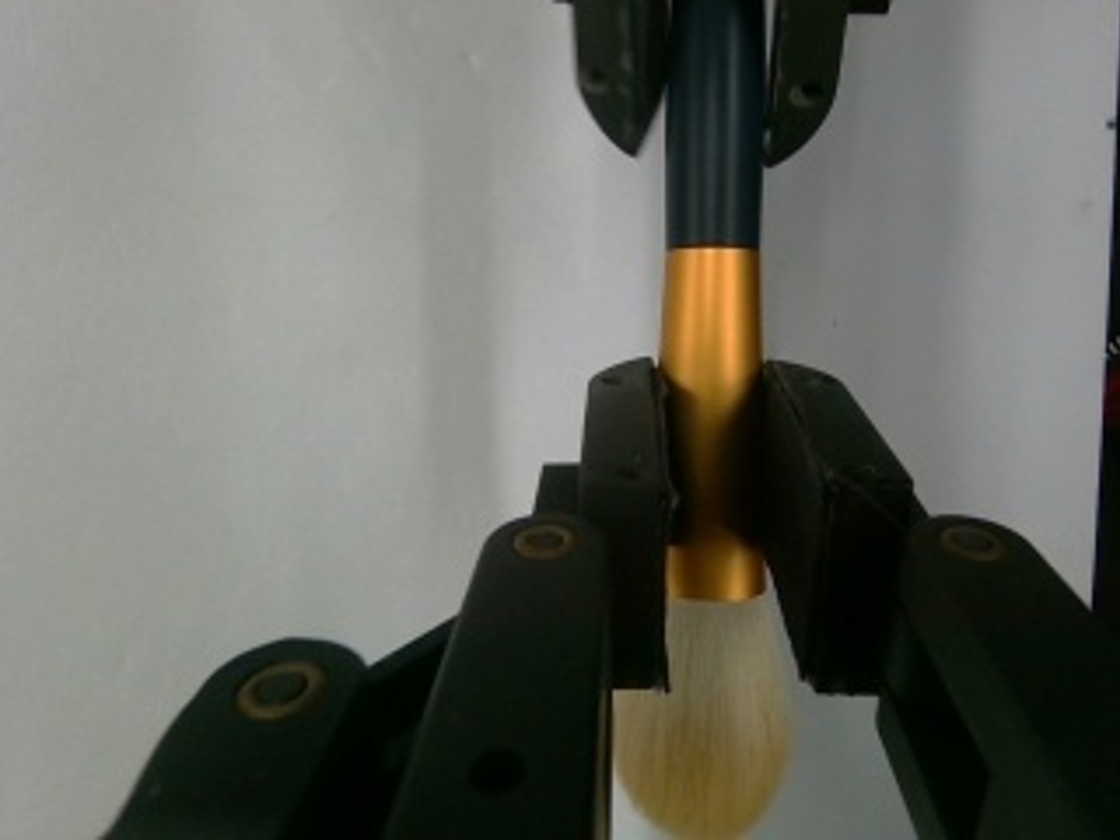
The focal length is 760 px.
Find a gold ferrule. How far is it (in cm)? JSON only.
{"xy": [712, 285], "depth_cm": 8.4}
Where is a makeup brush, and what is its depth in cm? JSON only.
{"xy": [701, 733], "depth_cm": 9.2}
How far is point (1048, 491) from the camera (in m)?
0.19
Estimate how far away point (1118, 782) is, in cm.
4.6
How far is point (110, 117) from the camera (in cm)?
16.4
